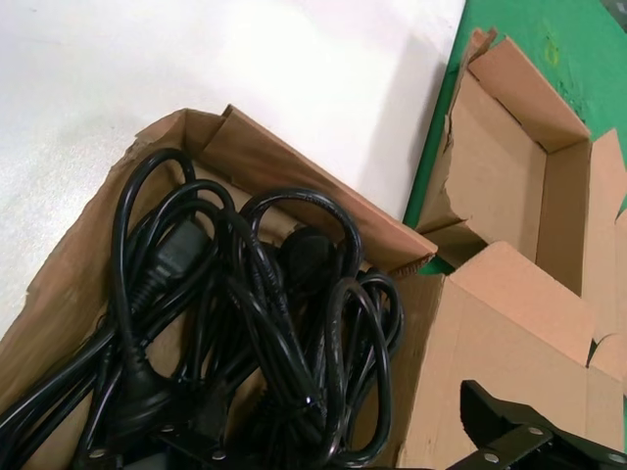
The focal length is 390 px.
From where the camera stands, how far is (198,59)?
278 millimetres

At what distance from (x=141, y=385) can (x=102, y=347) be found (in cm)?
2.8

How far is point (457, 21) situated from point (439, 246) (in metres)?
0.321

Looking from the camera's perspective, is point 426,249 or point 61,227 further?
point 426,249

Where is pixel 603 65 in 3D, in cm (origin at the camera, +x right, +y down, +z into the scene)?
(52.4, -31.3, 68.9)

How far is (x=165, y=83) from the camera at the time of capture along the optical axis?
260mm

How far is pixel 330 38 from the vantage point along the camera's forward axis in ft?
1.163

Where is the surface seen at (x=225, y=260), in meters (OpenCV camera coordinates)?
(-0.050, 0.013, 0.214)

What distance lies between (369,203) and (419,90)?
8.38 inches

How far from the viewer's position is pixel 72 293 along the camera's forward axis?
178 millimetres

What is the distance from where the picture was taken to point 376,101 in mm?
365

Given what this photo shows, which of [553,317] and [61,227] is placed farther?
[553,317]

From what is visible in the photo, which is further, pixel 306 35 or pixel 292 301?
pixel 306 35

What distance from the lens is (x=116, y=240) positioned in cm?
18.6

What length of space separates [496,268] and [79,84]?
31.3cm

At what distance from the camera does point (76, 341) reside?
0.194 m

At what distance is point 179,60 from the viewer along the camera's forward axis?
0.270 meters

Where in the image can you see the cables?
(226, 324)
